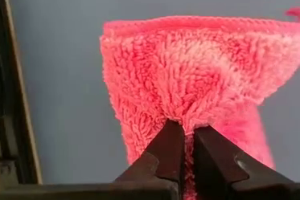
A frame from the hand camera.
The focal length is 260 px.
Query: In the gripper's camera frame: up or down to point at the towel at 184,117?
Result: Up
